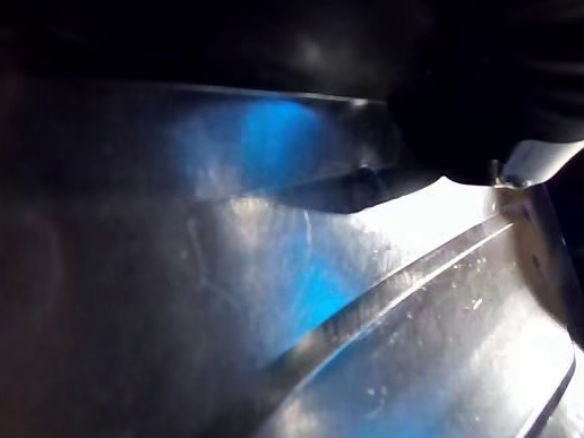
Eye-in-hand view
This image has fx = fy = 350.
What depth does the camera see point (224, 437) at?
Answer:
7.0 cm
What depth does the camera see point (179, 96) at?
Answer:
7.1 cm
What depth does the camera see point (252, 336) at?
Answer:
7.2 cm
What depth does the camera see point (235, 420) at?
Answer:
6.6 cm
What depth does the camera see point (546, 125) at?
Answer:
9.3 cm
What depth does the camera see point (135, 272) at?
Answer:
6.4 cm
